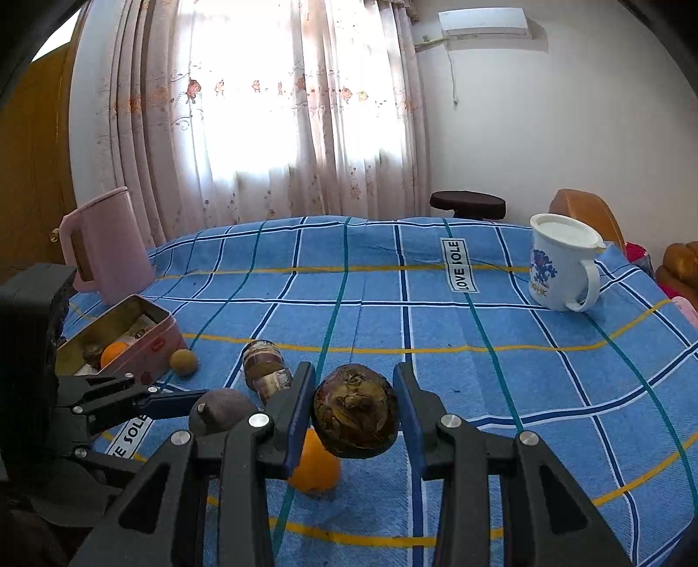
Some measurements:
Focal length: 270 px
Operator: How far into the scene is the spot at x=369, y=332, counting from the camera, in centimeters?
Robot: 25.8 cm
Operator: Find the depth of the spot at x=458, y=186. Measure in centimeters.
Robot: 215.2 cm
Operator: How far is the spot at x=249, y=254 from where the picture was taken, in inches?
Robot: 16.4 in
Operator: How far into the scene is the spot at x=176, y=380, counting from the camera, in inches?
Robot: 8.4 in
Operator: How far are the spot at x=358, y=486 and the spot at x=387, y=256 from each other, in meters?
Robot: 0.293 m
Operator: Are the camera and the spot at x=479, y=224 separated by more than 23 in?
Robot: No
